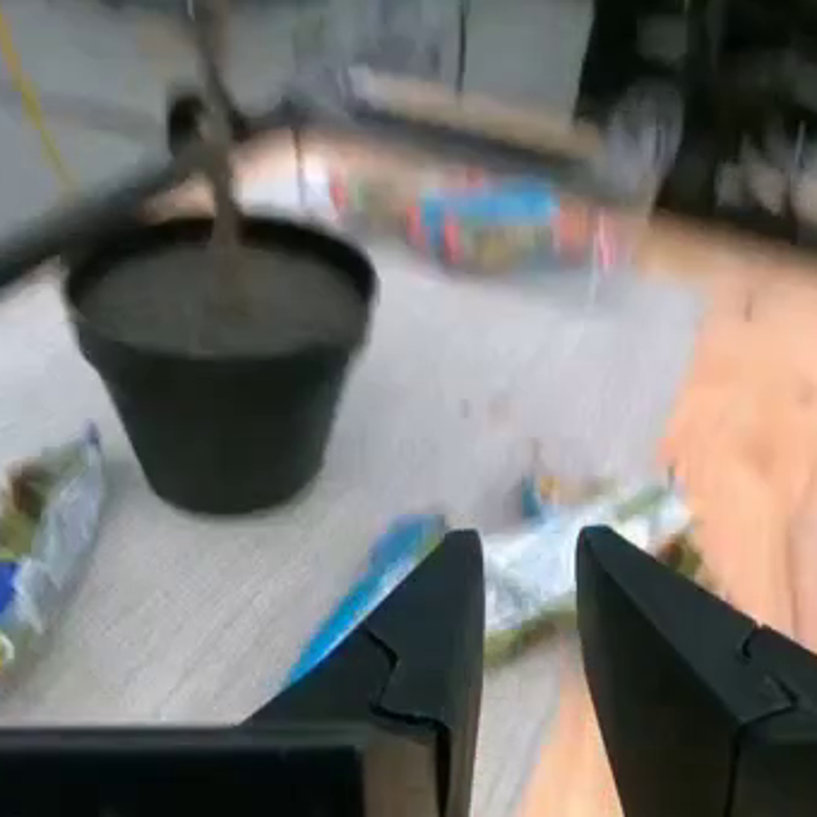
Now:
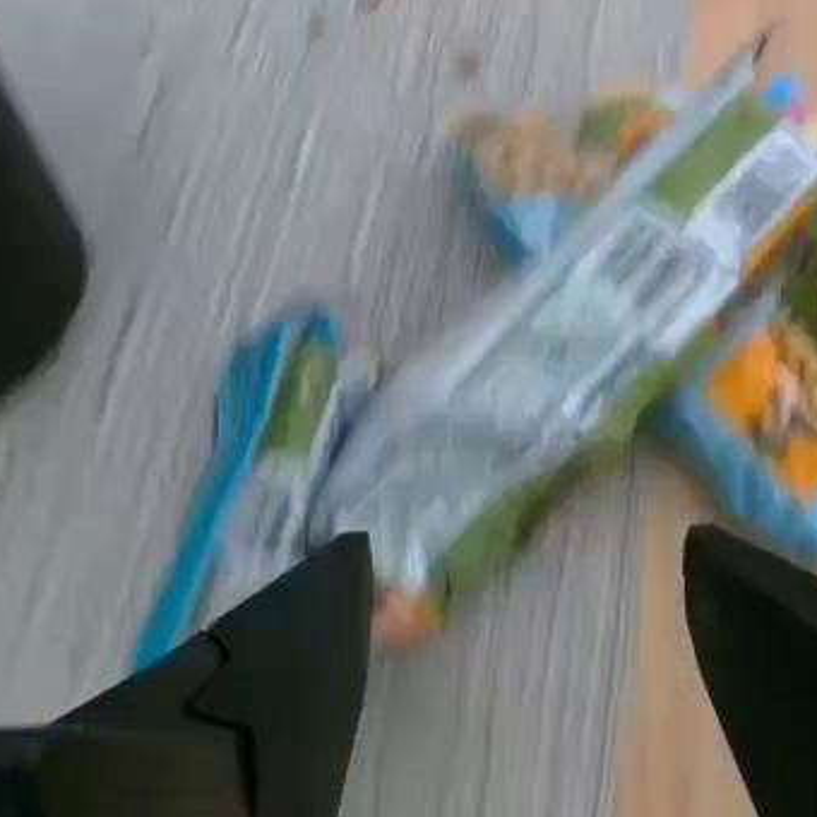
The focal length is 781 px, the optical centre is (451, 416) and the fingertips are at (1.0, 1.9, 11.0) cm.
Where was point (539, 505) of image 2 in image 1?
[526, 637]
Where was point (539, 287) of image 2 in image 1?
[550, 532]
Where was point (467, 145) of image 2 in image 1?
[530, 474]
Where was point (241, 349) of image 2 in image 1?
[396, 522]
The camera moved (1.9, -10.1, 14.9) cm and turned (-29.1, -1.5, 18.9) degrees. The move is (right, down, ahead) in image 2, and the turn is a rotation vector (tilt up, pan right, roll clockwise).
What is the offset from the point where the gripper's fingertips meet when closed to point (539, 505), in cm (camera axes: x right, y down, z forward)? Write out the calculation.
In image 1: (526, 637)
Lens distortion: small
With the camera's turn undone = (526, 637) rotated by (29.1, 1.5, -18.9) degrees = (548, 198)
Parallax in y = 198 − 505 = -307 px
Pixels from centre = 198 − 416 = -218 px
Depth = (focal length × move down − pixels from centre × move ahead) / parallax = (781 × (-10.1) − (-218) × 14.9) / (-307) = (-7888.1 − (-3248.2)) / (-307) = -4639.9 / (-307) = 15.1 cm
Right of the camera = (x − centre x) × depth / focal length = (539 − 451) × 15.1 / 781 = 1.7 cm
Down from the camera = (y − centre y) × depth / focal length = (505 − 416) × 15.1 / 781 = 1.7 cm
Offset = (right, down, depth) − fingertips = (1.7, 1.7, 15.1) − (1.0, 1.9, 11.0) = (0.7, -0.2, 4.1) cm
Would the fingertips close on that exact spot? no
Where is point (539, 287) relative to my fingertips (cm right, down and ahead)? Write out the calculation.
In image 1: (550, 532)
Lens distortion: small
With the camera's turn undone = (550, 532) rotated by (29.1, 1.5, -18.9) degrees = (544, 82)
Parallax in y = 82 − 287 = -205 px
Pixels from centre = 82 − 416 = -334 px
Depth = (focal length × move down − pixels from centre × move ahead) / parallax = (781 × (-10.1) − (-334) × 14.9) / (-205) = (-7888.1 − (-4976.6)) / (-205) = -2911.5 / (-205) = 14.2 cm
Right of the camera = (x − centre x) × depth / focal length = (539 − 451) × 14.2 / 781 = 1.6 cm
Down from the camera = (y − centre y) × depth / focal length = (287 − 416) × 14.2 / 781 = -2.3 cm
Offset = (right, down, depth) − fingertips = (1.6, -2.3, 14.2) − (1.0, 1.9, 11.0) = (0.6, -4.2, 3.2) cm
Would the fingertips close on that exact spot? no
